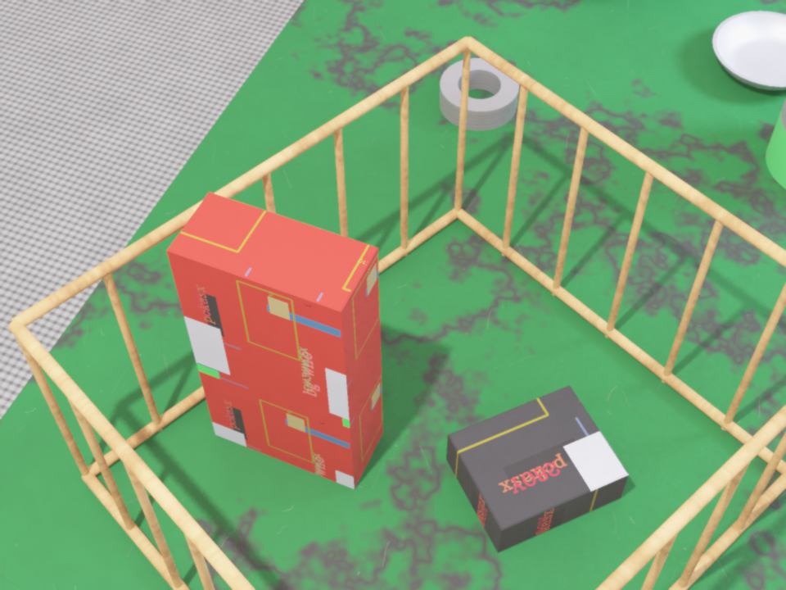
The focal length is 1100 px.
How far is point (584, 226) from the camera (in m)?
0.75
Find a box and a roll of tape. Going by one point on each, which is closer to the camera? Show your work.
Box: at (535, 467), depth ≈ 60.4 cm
Roll of tape: at (479, 109), depth ≈ 79.2 cm
Comparison: 60.4 < 79.2
Closer to the camera: box
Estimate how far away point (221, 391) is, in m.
0.60
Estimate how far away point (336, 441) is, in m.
0.59
